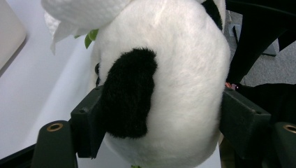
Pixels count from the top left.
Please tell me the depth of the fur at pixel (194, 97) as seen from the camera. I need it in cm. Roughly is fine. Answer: 8 cm
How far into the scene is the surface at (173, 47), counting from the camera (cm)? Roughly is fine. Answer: 8 cm
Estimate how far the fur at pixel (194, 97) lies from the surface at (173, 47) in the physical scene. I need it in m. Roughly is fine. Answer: 0.03 m
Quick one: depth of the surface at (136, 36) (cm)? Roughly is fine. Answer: 8 cm
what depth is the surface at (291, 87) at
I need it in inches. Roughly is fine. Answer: 13 in
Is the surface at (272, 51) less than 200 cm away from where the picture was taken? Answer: yes
